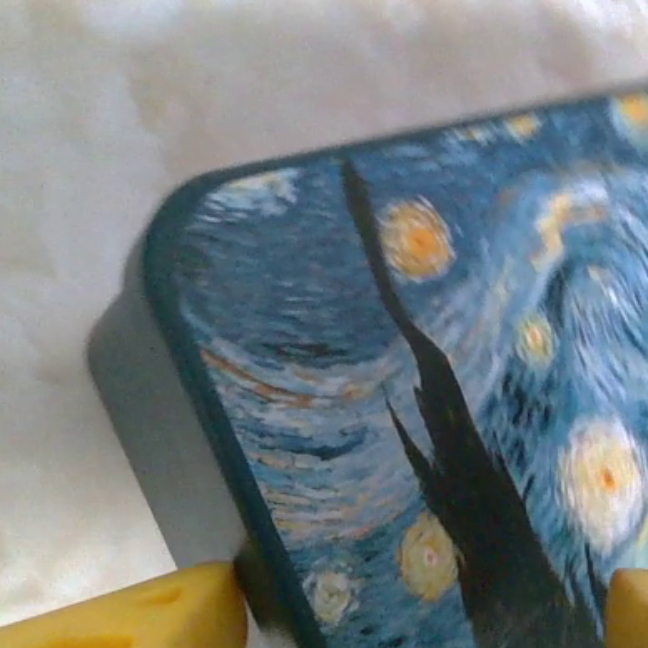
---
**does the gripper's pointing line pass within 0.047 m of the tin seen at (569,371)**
yes

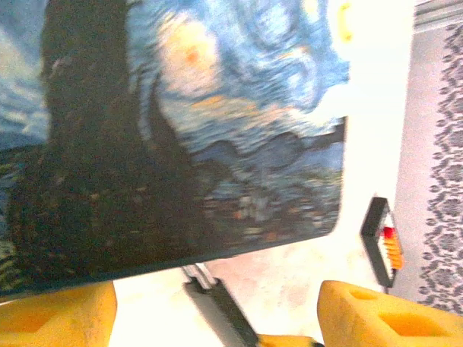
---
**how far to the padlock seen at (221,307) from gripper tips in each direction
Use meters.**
0.002 m right, then 0.016 m down, then 0.009 m forward

